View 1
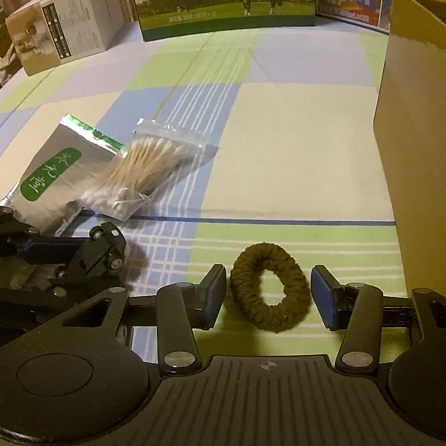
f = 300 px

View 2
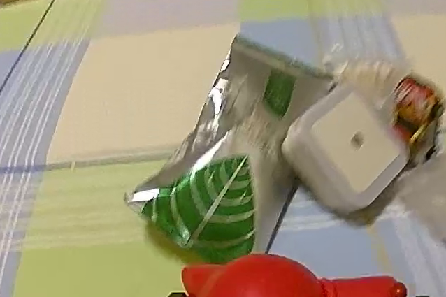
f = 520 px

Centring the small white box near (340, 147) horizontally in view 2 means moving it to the left.
